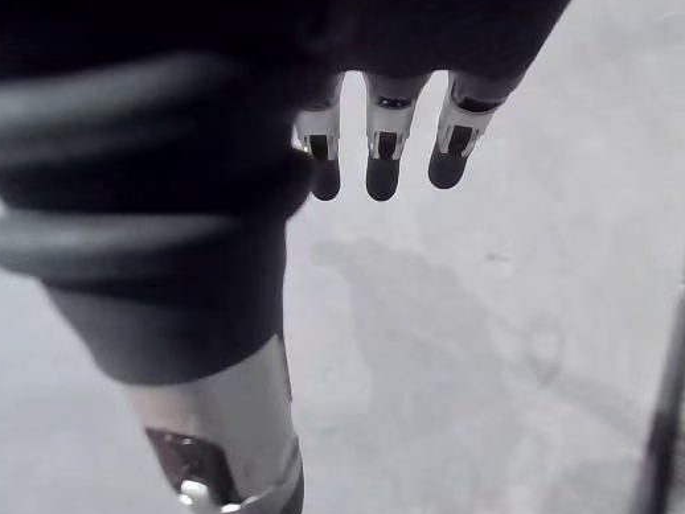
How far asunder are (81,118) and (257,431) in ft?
0.179

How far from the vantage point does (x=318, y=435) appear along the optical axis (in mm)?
255

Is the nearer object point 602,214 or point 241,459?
point 241,459

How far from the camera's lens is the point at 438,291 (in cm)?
31.3

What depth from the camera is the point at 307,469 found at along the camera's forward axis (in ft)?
0.824

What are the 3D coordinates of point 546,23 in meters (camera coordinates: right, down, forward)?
(0.036, -0.041, 0.071)

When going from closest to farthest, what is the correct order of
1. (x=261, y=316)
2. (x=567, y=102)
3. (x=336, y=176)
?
1. (x=261, y=316)
2. (x=336, y=176)
3. (x=567, y=102)

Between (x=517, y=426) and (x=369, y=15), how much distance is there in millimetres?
426

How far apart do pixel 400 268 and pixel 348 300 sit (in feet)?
0.164

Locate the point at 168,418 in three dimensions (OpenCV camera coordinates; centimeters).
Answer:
(-2.8, 2.6, 6.3)

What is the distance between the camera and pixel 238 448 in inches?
2.70

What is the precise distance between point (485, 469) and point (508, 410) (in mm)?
60

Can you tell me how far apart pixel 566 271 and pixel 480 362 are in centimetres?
16.3

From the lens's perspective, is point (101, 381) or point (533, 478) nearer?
point (101, 381)

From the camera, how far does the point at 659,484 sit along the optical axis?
485 mm

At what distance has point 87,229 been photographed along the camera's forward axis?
0.048 meters

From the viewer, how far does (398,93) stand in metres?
0.110

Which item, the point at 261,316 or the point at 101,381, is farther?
the point at 101,381

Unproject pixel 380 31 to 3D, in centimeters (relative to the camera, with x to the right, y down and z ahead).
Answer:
(0.6, -3.5, 6.3)

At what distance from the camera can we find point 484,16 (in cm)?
6.3

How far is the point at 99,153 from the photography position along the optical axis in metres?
0.045

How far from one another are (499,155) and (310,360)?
0.794 ft

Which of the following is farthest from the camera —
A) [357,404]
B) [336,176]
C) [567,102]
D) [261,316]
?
[567,102]
